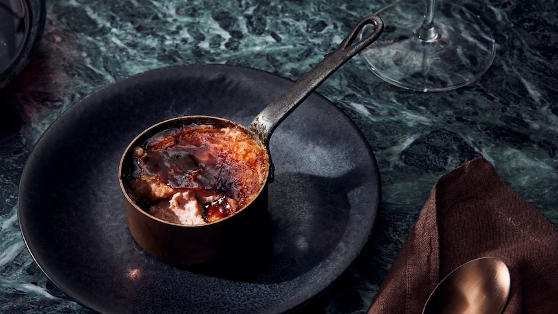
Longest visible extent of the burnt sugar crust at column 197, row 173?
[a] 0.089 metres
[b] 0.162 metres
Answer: a
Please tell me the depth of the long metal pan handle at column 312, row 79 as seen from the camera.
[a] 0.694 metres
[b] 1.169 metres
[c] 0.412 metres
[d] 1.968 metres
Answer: a
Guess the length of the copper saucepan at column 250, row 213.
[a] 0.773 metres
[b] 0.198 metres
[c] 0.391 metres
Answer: b
